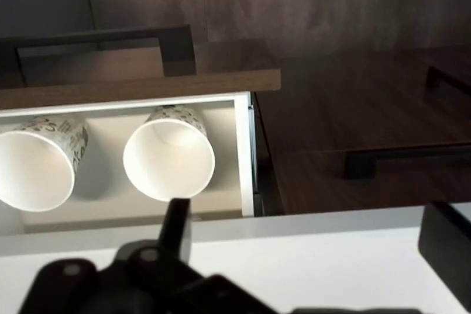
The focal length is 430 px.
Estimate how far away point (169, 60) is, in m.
0.450
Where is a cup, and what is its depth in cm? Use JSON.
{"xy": [167, 155], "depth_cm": 45.6}
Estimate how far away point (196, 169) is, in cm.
43.6
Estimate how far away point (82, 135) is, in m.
0.490
